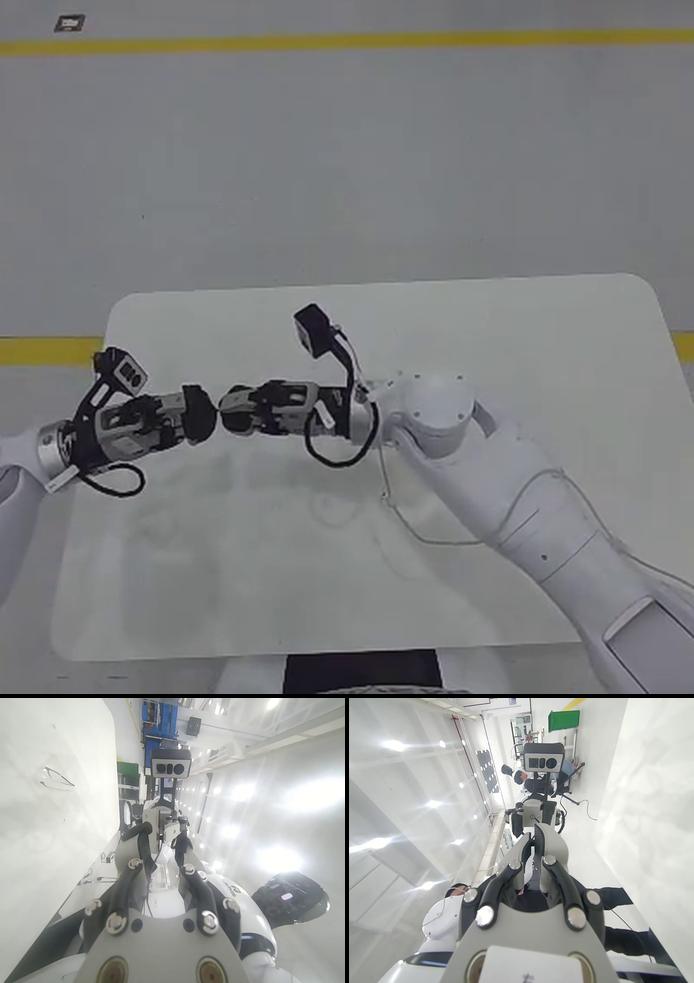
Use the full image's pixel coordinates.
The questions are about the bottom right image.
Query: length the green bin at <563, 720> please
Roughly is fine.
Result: About 49 cm
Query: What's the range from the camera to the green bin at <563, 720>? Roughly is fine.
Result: About 191 cm
